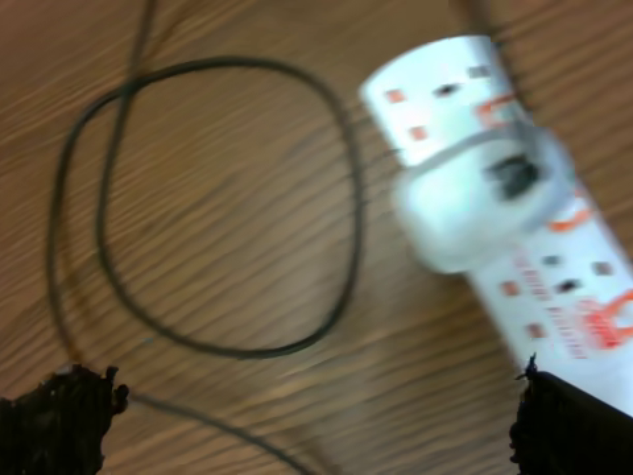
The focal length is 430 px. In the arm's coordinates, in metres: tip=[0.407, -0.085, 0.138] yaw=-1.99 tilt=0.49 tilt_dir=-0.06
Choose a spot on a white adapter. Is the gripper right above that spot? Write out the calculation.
White adapter: pixel (496, 210)
Where the gripper would land: (366, 306)
Offset right in the image ≈ 0.055 m
Offset up in the image ≈ 0.048 m
Image right, in the arm's axes = (cos(yaw), sin(yaw)) = (cos(-1.99), sin(-1.99)) = (-0.407, -0.913)
Image up, in the arm's axes = (-sin(yaw), cos(yaw)) = (0.913, -0.407)
Move = offset right × image right + offset up × image up = 0.055 × (-0.407, -0.913) + 0.048 × (0.913, -0.407) = (0.021, -0.070) m
Target = tip + move = (0.407, -0.085) + (0.021, -0.070) = (0.428, -0.155) m
Length of the move = √(0.021² + (-0.070)²) = 0.073 m
Lined up (within 0.02 m)? 0.073 ≥ 0.02, so no
